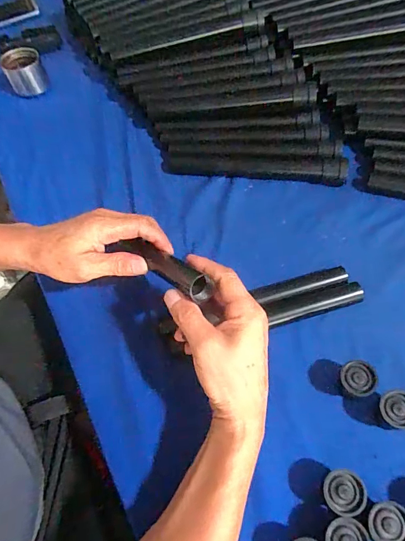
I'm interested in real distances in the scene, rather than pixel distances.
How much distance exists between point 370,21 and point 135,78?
0.39 m

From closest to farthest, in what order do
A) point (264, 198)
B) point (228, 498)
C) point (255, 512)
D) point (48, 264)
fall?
point (228, 498)
point (255, 512)
point (48, 264)
point (264, 198)

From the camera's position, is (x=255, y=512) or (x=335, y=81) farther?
(x=335, y=81)

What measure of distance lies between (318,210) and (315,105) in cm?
17.3

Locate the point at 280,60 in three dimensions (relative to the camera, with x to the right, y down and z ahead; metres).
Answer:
(0.125, -0.319, 0.580)

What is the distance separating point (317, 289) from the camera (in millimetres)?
409

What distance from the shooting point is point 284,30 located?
2.022 feet

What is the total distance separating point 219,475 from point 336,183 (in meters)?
0.40

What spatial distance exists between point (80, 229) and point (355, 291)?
0.968 feet

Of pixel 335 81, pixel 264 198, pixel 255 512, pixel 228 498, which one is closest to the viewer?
pixel 228 498

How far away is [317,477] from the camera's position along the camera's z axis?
1.061 feet

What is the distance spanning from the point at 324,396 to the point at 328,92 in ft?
1.47

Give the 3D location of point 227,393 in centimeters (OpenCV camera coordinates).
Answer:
(2.2, 9.9, 28.7)

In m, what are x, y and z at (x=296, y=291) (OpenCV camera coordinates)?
(0.110, 0.026, 0.411)

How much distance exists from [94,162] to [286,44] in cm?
39.1

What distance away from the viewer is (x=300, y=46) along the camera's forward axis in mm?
599

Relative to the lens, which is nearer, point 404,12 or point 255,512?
point 255,512

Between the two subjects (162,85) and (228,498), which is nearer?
(228,498)

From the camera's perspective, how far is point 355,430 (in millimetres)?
343

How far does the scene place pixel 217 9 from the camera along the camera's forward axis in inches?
24.84

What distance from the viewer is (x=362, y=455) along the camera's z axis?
1.079 ft

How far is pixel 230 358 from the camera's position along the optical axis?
0.29 meters

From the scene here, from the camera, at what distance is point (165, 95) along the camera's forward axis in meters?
0.58
